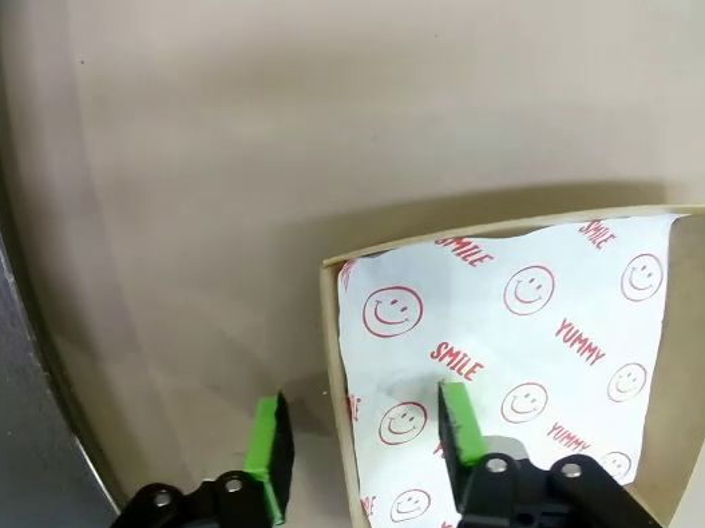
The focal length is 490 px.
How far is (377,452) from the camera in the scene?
0.16 m

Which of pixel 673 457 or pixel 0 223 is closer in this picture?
pixel 0 223

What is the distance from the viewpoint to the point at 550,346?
0.16 m

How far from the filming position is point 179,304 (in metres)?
0.14

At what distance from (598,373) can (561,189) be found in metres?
0.07

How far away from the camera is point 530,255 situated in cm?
14.4

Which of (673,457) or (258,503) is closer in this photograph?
(258,503)

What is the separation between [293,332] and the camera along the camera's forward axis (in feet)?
0.49

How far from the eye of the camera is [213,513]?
0.310 feet

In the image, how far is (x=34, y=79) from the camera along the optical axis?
0.12 meters

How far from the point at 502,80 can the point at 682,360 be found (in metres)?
0.12

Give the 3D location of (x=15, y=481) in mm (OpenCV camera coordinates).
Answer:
(-153, 98, 165)

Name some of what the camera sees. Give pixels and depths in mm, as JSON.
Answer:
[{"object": "box", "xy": [531, 336], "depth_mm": 155}]

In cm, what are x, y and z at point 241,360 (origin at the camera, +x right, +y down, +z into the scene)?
(-3.6, 3.1, 15.2)

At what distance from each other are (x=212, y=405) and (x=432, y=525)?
10.4cm

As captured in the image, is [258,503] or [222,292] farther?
[222,292]

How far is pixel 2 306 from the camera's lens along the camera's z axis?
139mm

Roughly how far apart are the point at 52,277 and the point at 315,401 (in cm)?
9.8
